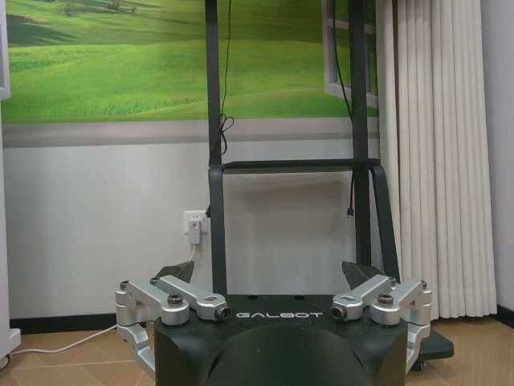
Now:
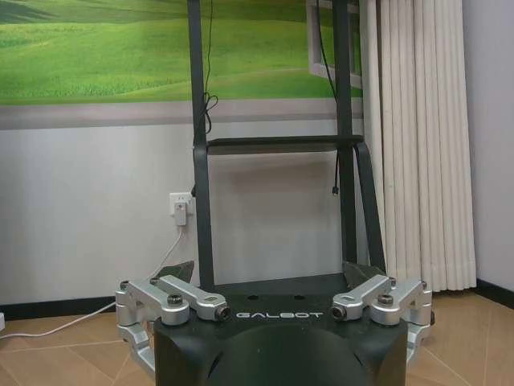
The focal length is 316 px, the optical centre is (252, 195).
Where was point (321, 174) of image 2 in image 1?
[336, 193]
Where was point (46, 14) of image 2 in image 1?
[70, 36]
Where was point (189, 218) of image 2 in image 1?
[204, 237]
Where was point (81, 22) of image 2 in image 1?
[102, 43]
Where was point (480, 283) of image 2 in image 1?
[501, 310]
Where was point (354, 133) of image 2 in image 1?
[370, 154]
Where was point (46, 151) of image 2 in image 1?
[65, 168]
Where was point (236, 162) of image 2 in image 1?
[250, 181]
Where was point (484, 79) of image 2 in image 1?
[505, 100]
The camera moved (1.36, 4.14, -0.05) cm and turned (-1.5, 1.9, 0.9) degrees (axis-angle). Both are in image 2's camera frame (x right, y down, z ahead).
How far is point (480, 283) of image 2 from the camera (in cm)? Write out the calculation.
Match in image 1: (501, 310)
Lens distortion: small
With the camera's turn undone = (501, 310) rotated by (1.5, -1.9, -0.9) degrees = (484, 294)
Parallax in y = 294 - 283 = 11 px
Pixels from centre = 294 - 195 = 99 px
Depth = (focal length · move down - pixels from centre · move ahead) / parallax = (316 · 4.14 - 99 · (-0.05)) / 11 = (1308.24 - (-4.95)) / 11 = 1313.19 / 11 = 119.4 cm
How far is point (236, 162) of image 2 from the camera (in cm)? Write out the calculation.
Match in image 1: (250, 181)
Lens distortion: small
With the camera's turn undone = (250, 181) rotated by (1.5, -1.9, -0.9) degrees = (239, 173)
Parallax in y = 173 - 162 = 11 px
Pixels from centre = 173 - 195 = -22 px
Depth = (focal length · move down - pixels from centre · move ahead) / parallax = (316 · 4.14 - (-22) · (-0.05)) / 11 = (1308.24 - 1.1) / 11 = 1307.14 / 11 = 118.8 cm
